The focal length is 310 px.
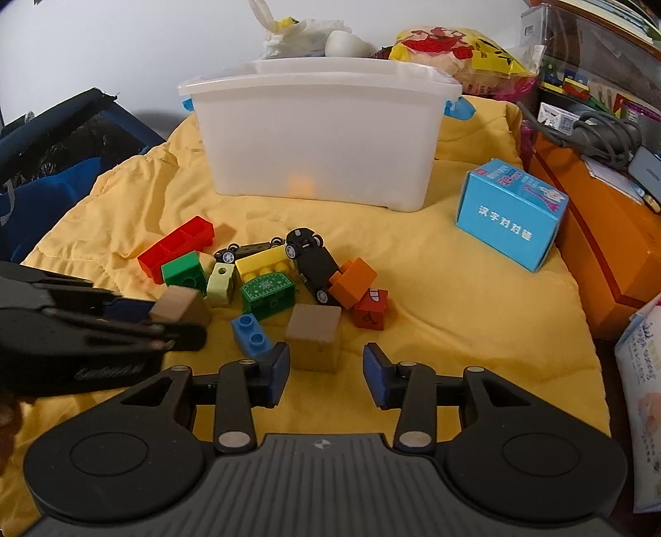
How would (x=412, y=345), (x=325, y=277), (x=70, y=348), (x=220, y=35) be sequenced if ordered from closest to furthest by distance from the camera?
(x=70, y=348)
(x=412, y=345)
(x=325, y=277)
(x=220, y=35)

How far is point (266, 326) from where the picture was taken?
0.202 metres

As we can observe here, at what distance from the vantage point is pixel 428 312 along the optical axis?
0.677ft

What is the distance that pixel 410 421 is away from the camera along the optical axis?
0.208 feet

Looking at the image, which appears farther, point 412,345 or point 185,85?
point 185,85

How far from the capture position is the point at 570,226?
24.8cm

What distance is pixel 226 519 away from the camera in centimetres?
3.4

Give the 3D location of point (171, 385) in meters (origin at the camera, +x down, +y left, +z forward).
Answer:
(0.030, 0.044, 0.075)

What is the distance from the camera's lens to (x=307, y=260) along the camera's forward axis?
20.9cm

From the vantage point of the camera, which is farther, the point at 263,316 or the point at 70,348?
the point at 263,316

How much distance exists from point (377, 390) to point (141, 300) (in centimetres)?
16.1

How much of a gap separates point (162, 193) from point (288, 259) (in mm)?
219

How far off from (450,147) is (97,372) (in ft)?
1.386

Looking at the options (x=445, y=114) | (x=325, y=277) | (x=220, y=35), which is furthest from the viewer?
(x=220, y=35)

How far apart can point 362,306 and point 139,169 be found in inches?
14.52

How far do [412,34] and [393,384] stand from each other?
526 mm

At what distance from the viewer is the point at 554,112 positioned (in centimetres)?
25.9

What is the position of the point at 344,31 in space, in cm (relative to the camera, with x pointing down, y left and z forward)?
(-50.6, -3.5, 48.4)

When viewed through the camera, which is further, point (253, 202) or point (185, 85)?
point (253, 202)

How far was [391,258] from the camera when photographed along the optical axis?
249 mm

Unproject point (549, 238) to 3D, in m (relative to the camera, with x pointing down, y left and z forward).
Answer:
(-0.034, -0.190, 0.213)

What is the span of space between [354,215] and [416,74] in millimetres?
211

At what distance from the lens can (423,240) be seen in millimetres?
266
